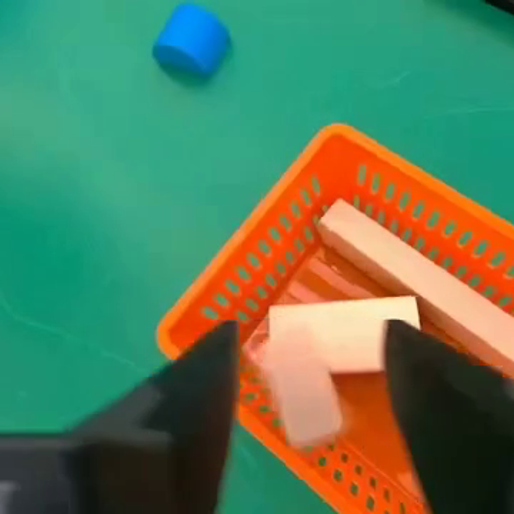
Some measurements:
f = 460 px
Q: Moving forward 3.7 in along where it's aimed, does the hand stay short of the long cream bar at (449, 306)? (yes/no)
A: No.
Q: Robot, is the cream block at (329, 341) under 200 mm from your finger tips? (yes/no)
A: Yes.
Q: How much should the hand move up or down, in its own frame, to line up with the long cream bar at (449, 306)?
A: Down by 1.0 in.
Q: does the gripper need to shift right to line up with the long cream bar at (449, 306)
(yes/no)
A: Yes.
